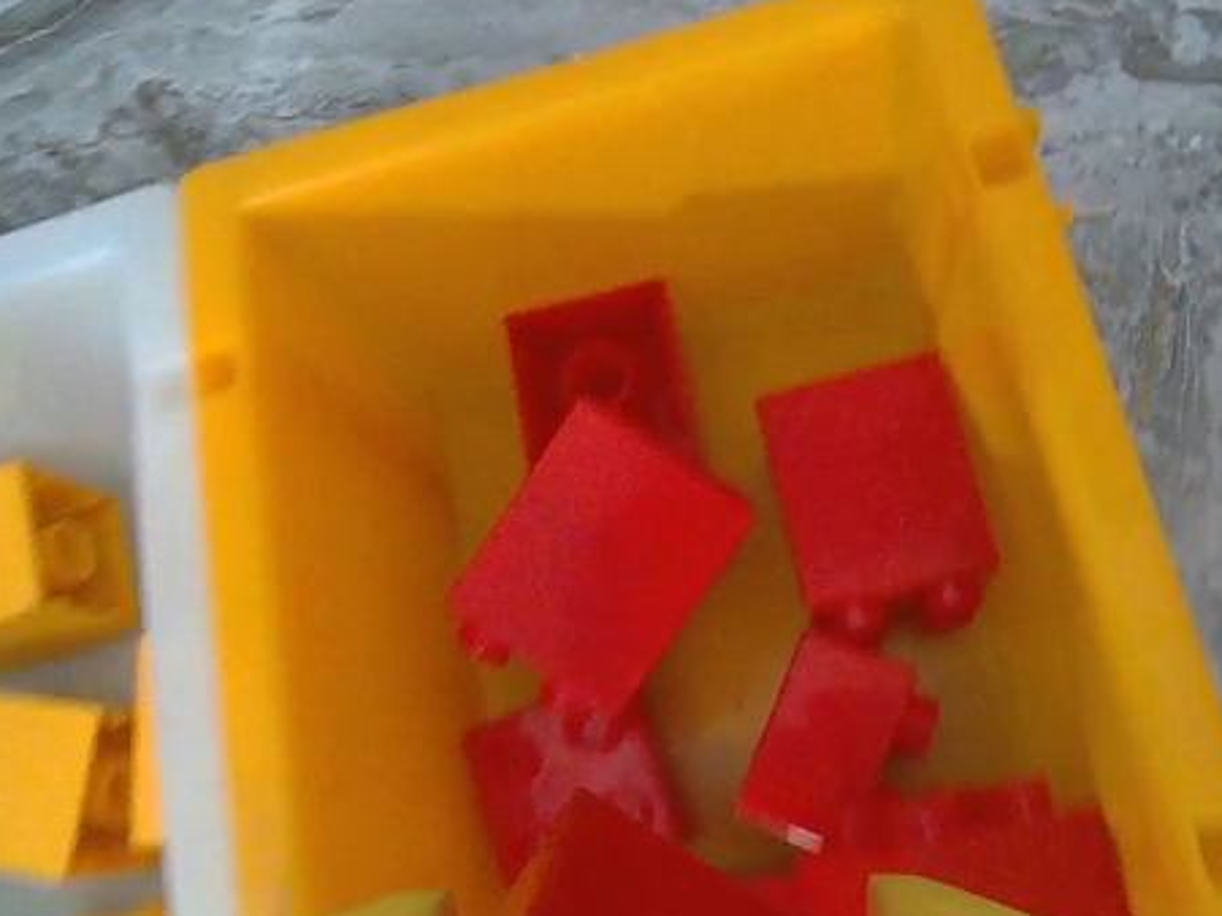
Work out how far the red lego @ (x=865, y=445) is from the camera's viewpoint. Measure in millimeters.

Approx. 176 mm

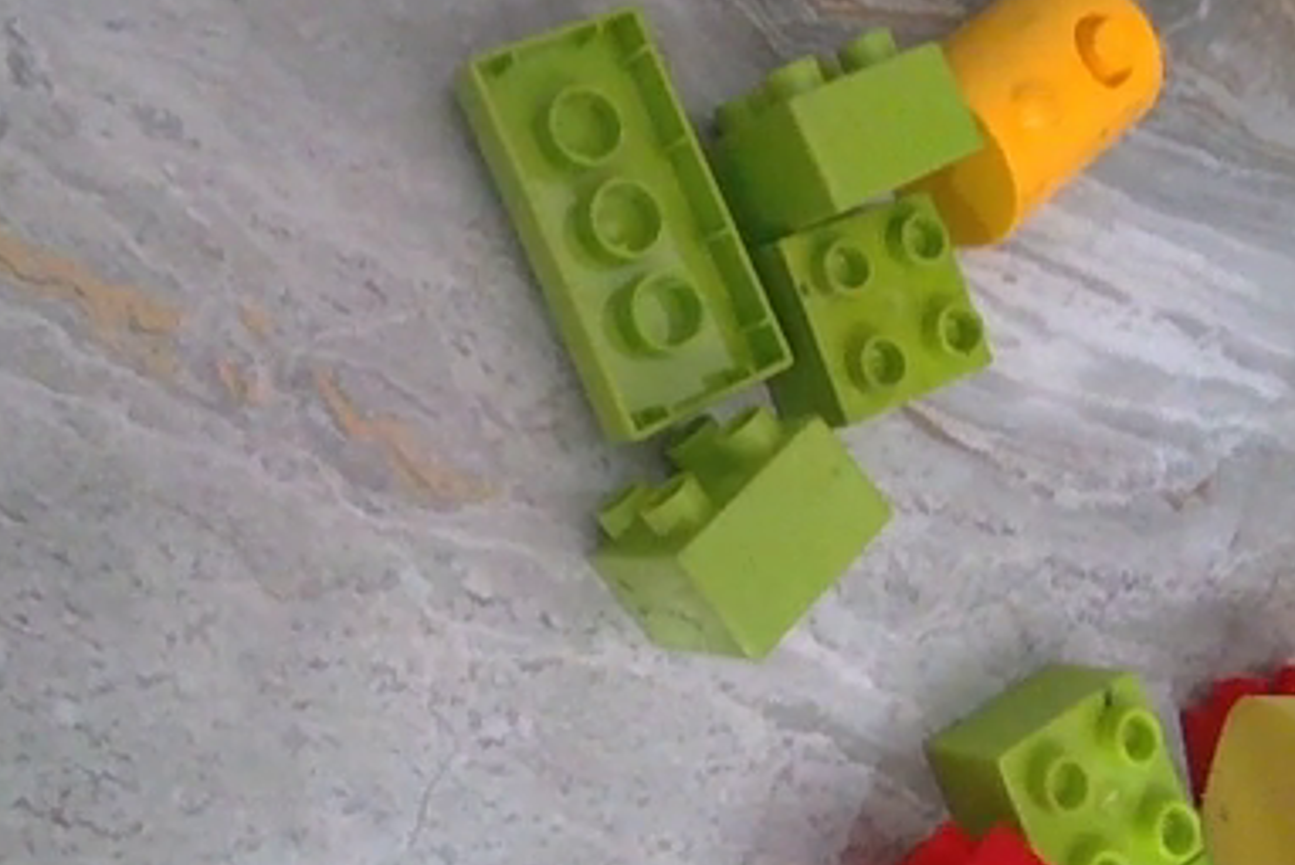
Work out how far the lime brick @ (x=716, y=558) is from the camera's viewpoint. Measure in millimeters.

Approx. 184 mm

